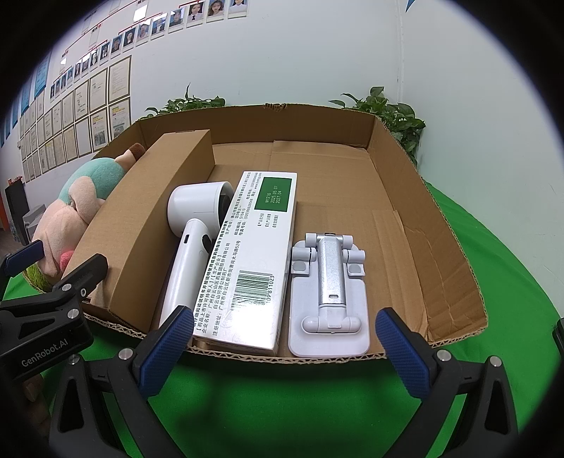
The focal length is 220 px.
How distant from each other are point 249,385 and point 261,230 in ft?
0.406

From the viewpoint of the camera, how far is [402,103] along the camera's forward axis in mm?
752

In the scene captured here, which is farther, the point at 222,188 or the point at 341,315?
the point at 222,188

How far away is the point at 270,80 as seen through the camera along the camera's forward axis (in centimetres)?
88.8

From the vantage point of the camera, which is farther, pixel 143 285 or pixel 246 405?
pixel 143 285

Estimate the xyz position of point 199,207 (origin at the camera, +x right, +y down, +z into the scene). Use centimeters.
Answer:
(-7.5, -3.2, 18.1)

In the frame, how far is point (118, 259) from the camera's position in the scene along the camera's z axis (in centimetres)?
12.8

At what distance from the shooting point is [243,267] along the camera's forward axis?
158 mm

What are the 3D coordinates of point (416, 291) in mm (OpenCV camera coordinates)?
(130, 47, 180)

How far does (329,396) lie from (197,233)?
0.168m

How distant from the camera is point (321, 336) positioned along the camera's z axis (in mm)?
147

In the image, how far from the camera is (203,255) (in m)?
0.175

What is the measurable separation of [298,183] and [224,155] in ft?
0.476

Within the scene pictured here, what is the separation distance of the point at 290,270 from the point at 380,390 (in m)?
0.126

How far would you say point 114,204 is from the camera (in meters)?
0.165

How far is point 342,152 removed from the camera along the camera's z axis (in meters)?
0.331

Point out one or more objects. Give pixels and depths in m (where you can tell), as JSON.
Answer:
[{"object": "open cardboard tray", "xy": [398, 183], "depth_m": 0.238}, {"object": "white folding phone stand", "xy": [330, 282], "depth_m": 0.166}, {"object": "long brown carton", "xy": [155, 218], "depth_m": 0.167}, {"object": "green cloth", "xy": [511, 282]}, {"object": "white hair dryer", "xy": [194, 240], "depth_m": 0.172}, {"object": "green label", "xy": [272, 195], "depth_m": 0.204}]

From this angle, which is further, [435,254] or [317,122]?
[317,122]
